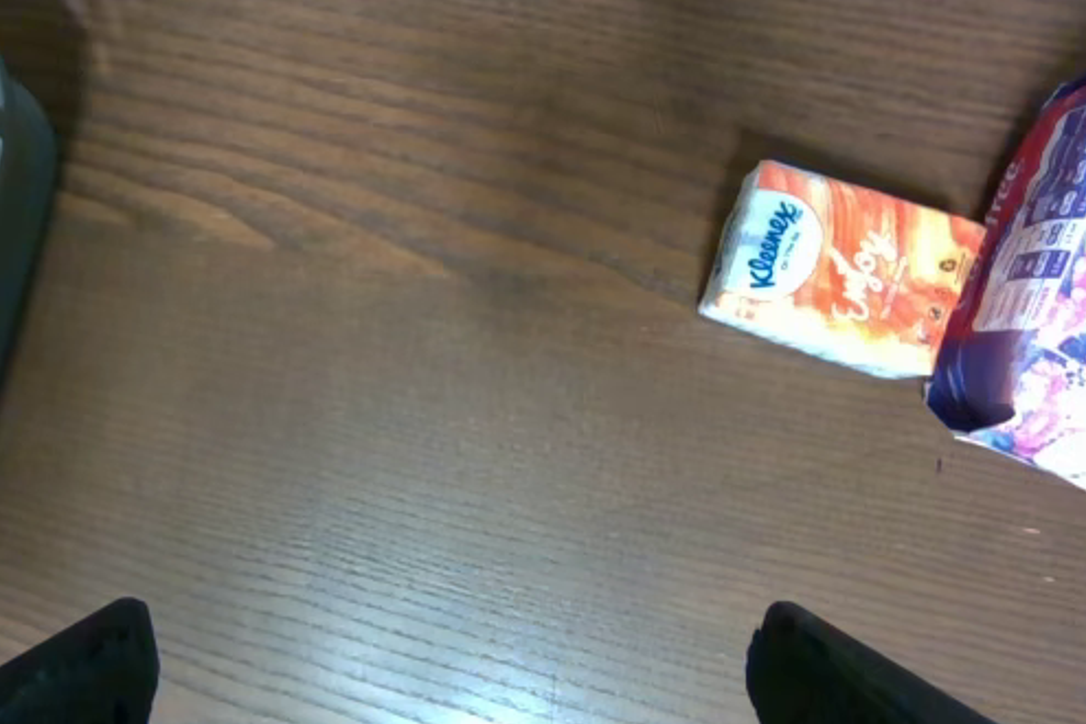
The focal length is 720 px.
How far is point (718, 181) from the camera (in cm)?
26.2
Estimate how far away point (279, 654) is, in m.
0.28
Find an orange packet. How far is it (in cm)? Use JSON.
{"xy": [845, 264], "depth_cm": 22.9}
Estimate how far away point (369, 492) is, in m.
0.28
